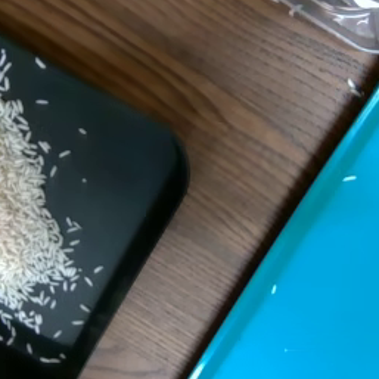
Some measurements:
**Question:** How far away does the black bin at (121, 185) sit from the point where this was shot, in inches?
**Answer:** It's 10.3 inches away.

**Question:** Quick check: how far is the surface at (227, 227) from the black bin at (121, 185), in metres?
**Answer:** Straight line: 0.063 metres.

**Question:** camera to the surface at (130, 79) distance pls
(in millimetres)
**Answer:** Close to 250 millimetres.

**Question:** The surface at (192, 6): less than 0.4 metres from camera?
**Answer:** yes

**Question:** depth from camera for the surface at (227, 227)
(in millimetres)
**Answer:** It's 268 millimetres away.

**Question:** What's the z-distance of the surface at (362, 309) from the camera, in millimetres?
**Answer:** Estimated at 273 millimetres.

